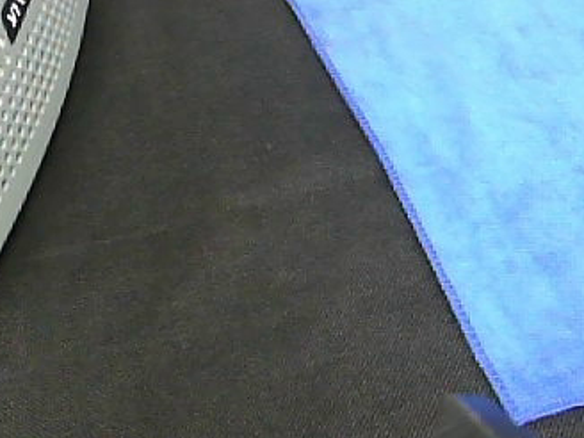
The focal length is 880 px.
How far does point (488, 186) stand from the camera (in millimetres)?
491

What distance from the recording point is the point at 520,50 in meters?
0.565

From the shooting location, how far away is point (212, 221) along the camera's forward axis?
0.480 metres

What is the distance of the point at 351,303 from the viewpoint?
1.450 ft

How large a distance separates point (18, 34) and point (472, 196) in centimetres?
25.7

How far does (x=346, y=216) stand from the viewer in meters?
0.480

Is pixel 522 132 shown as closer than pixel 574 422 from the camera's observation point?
No

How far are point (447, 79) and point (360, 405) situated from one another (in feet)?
0.762

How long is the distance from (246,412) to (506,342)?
12.7cm

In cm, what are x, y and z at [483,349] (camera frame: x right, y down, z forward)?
(8.9, 6.2, 42.3)

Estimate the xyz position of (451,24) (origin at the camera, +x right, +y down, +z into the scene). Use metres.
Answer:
(0.102, -0.126, 0.585)

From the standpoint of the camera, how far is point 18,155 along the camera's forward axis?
1.531ft

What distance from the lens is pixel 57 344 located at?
42.9 cm

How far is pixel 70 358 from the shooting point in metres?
0.423

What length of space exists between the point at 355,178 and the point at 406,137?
1.72 inches

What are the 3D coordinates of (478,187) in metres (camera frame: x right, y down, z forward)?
(0.100, -0.017, 0.490)

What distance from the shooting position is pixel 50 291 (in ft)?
1.477

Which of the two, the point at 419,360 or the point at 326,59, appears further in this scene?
the point at 326,59

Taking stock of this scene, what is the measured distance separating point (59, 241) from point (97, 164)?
0.060 meters

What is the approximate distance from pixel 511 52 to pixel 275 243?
0.683ft

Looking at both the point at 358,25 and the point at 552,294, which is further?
the point at 358,25
